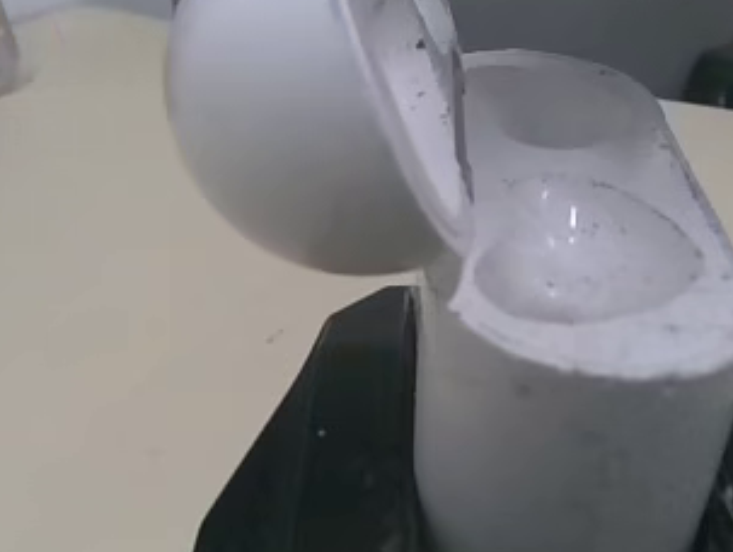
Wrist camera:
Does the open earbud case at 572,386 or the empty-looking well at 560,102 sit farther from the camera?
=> the empty-looking well
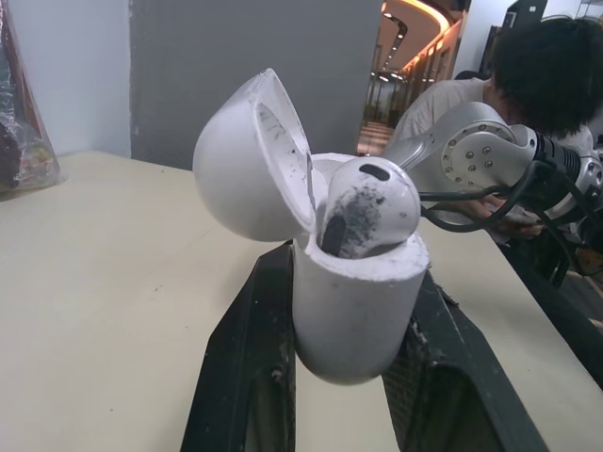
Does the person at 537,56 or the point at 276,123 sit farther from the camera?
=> the person at 537,56
